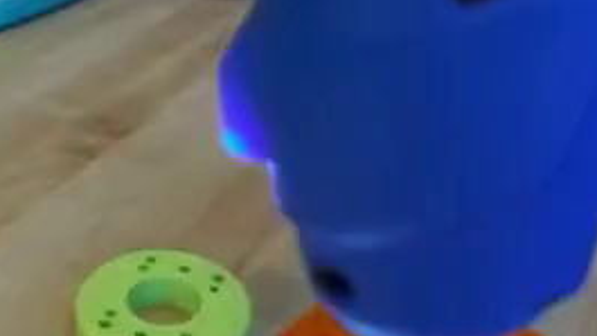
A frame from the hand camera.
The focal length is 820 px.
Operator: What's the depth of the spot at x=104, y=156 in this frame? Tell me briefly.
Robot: 549 millimetres or so.
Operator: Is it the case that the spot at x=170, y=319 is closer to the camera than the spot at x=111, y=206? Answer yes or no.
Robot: yes
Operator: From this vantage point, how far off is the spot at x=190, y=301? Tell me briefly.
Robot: It's roughly 416 millimetres from the lens.
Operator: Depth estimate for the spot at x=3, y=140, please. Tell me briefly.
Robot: About 548 millimetres.
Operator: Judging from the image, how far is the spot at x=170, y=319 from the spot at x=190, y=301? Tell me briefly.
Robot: About 14 millimetres apart.
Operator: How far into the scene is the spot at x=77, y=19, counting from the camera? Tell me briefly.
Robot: Looks like 747 millimetres.
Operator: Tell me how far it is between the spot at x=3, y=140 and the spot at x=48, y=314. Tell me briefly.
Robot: 184 millimetres
